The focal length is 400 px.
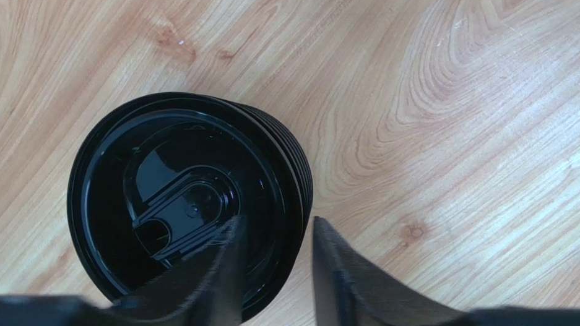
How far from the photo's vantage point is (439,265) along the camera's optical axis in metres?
0.222

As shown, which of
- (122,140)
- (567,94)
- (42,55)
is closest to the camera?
(122,140)

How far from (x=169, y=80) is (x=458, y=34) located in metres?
0.156

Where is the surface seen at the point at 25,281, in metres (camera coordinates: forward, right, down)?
(0.264, -0.180, 0.081)

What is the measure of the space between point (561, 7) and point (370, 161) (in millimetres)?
116

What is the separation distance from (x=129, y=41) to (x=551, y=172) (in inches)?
9.39

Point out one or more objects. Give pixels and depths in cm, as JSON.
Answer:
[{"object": "black lid", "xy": [177, 193], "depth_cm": 16.2}]

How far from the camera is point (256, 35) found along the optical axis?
0.219 metres

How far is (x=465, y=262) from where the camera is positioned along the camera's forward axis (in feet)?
0.721

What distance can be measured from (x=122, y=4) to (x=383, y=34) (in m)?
0.146

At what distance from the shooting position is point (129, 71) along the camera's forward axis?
9.14 inches

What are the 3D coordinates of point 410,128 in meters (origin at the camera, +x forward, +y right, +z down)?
(0.214, 0.063, -0.018)

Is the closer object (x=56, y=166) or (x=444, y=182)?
(x=444, y=182)

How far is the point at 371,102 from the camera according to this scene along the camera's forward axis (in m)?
0.215

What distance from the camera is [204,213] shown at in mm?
161

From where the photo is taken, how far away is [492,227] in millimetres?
215

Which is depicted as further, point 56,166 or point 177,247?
point 56,166

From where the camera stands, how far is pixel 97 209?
15.5 cm
